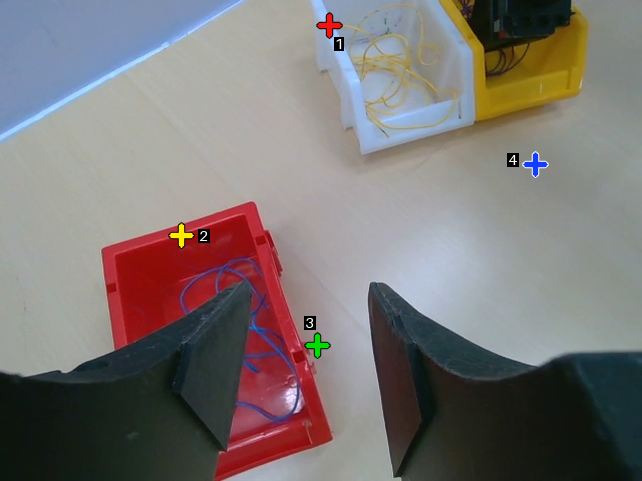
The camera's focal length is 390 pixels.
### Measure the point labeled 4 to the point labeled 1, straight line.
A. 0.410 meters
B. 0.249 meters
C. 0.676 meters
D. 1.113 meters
B. 0.249 meters

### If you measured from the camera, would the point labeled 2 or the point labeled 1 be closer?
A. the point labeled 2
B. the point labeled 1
A. the point labeled 2

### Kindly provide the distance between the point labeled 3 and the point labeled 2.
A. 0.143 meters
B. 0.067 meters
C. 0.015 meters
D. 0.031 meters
A. 0.143 meters

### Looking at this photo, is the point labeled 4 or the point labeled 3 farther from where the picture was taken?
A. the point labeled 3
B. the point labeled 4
B. the point labeled 4

